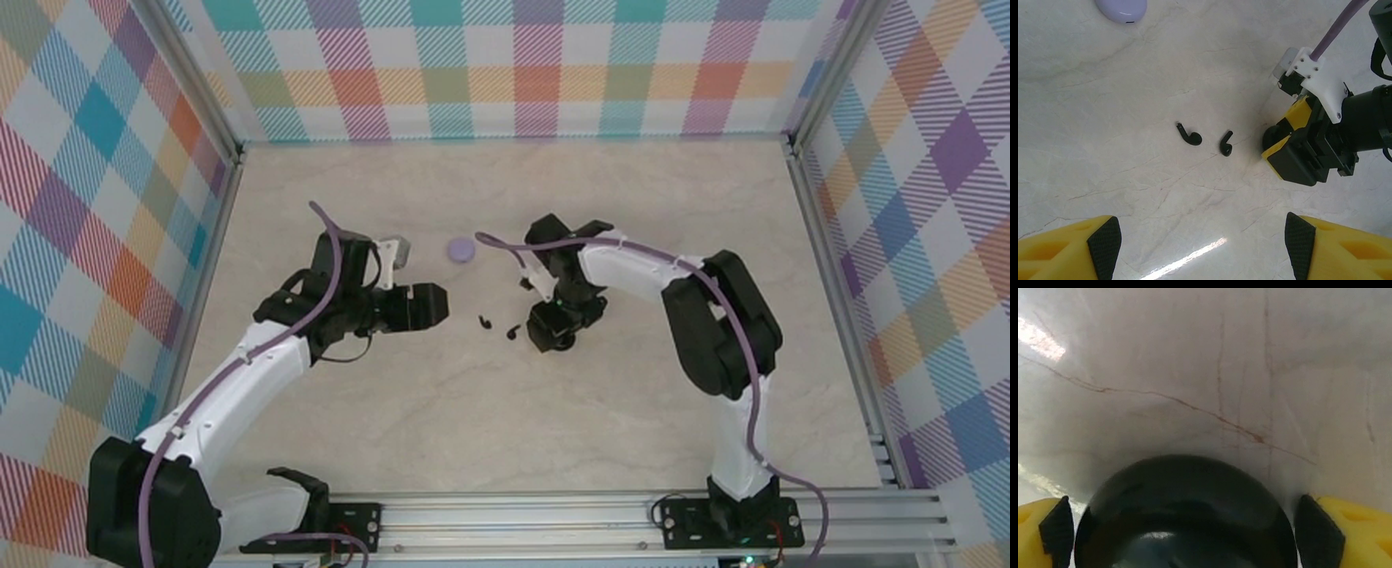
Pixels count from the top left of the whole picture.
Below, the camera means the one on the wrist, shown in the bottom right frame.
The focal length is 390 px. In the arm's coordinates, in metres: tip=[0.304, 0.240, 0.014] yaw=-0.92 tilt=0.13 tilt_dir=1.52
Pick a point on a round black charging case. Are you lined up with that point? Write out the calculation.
Round black charging case: pixel (1186, 533)
Going straight down, the gripper lands at: (1185, 517)
Offset right in the image ≈ 0.002 m
Offset up in the image ≈ 0.011 m (measured parallel to the ground, though from here the point appears below the landing spot)
Image right, in the arm's axes = (cos(yaw), sin(yaw)) = (cos(-0.92), sin(-0.92)) = (0.606, -0.796)
Image up, in the arm's axes = (-sin(yaw), cos(yaw)) = (0.796, 0.606)
Move = offset right × image right + offset up × image up = 0.002 × (0.606, -0.796) + 0.011 × (0.796, 0.606) = (0.010, 0.005) m
Target = tip + move = (0.304, 0.240) + (0.010, 0.005) = (0.314, 0.245) m
Length of the move = √(0.010² + 0.005²) = 0.011 m
Lined up (within 0.02 m)? 0.011 < 0.02, so yes
